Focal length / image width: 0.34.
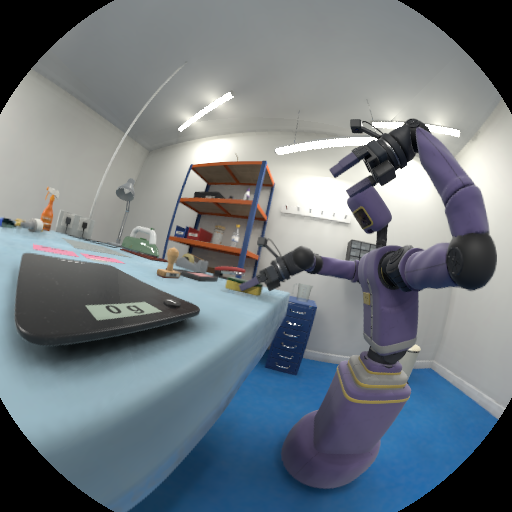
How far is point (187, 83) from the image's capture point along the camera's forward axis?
1240mm

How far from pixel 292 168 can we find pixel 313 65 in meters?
1.25

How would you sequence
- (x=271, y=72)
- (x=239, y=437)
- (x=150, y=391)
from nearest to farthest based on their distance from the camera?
(x=150, y=391), (x=239, y=437), (x=271, y=72)

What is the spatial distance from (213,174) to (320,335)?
2.14 m

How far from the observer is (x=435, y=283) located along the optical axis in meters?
0.17

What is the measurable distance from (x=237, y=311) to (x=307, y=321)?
1156 millimetres

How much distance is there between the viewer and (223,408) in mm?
152

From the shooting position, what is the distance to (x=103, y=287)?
4.89 inches

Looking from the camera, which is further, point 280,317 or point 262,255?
point 262,255

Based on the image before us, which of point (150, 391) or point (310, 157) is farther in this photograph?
point (310, 157)

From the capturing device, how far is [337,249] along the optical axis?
1637 millimetres

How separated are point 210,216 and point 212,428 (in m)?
2.06

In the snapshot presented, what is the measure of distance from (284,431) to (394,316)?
0.80 m

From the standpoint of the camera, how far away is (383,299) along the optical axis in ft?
1.29

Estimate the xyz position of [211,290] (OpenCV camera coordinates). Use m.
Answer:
(-0.101, 0.079, 0.388)

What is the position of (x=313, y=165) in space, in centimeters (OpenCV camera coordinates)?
(67.6, -106.4, 181.3)

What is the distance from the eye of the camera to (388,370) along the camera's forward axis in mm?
359

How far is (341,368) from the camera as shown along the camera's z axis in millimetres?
503

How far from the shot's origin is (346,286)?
5.138 ft

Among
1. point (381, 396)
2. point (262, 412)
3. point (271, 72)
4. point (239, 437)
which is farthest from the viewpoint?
point (271, 72)

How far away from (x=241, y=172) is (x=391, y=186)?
175.7 cm

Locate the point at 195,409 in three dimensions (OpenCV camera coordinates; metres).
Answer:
(-0.045, 0.115, 0.091)
